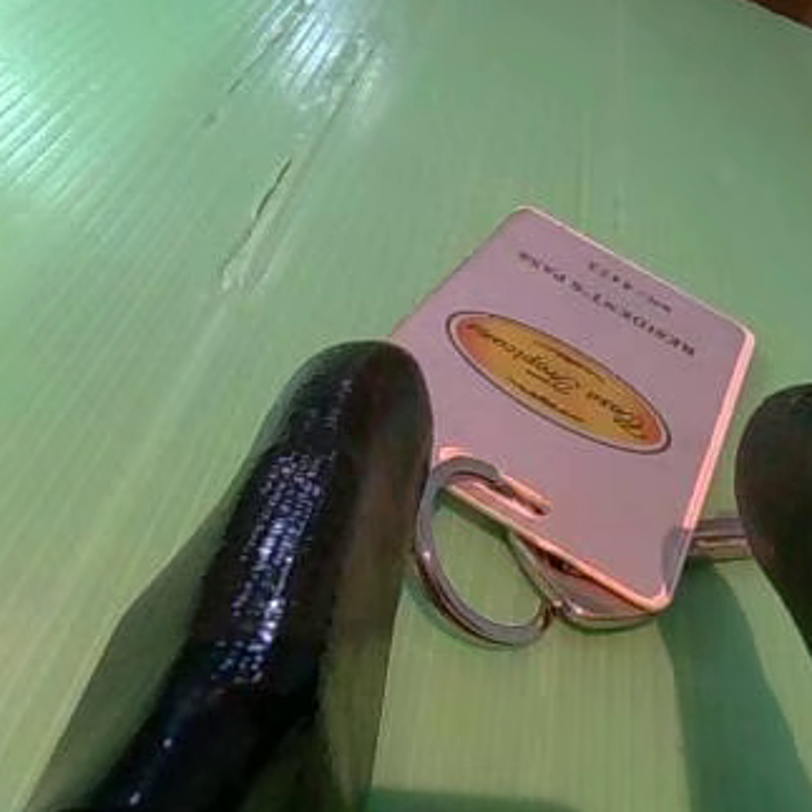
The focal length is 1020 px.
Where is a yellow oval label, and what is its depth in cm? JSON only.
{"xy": [539, 368], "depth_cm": 16.5}
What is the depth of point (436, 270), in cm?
18.9
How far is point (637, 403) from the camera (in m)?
0.167
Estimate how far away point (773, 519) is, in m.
0.108
